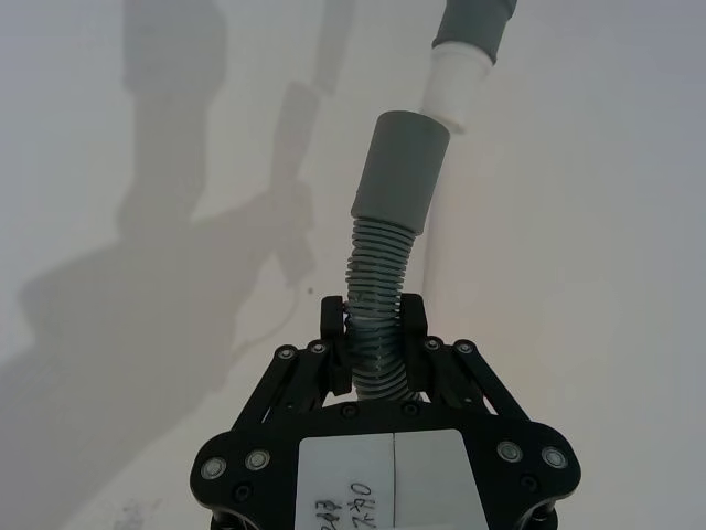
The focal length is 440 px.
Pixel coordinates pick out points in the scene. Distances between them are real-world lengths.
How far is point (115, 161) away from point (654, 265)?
14.93 inches

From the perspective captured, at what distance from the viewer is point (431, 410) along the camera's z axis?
117mm

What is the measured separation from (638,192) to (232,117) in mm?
306

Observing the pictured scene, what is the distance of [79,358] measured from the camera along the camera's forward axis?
0.681ft

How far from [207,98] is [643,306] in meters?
0.350

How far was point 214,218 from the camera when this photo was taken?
0.244 m

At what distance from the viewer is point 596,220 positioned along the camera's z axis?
344 mm

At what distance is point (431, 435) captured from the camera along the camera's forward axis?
4.28 inches

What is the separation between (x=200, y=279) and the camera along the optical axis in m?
0.242

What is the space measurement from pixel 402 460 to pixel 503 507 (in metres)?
0.024

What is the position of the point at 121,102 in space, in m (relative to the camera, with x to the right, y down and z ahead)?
(-0.114, -0.079, 0.209)

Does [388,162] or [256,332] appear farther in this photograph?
[256,332]

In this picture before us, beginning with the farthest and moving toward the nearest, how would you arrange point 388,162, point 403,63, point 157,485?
point 403,63
point 157,485
point 388,162

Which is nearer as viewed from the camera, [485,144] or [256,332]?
[256,332]

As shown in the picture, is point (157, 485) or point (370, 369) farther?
point (157, 485)

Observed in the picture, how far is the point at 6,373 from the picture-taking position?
0.190 metres

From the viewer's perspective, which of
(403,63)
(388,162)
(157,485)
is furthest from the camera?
(403,63)

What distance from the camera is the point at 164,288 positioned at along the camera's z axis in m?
0.230

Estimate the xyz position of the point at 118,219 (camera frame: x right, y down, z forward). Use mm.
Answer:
(-117, -23, 213)

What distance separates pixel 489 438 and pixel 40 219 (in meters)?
0.205

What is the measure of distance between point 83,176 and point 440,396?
0.187 m

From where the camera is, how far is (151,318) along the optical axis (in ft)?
0.746

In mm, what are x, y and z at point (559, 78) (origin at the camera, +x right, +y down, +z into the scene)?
(166, -151, 349)
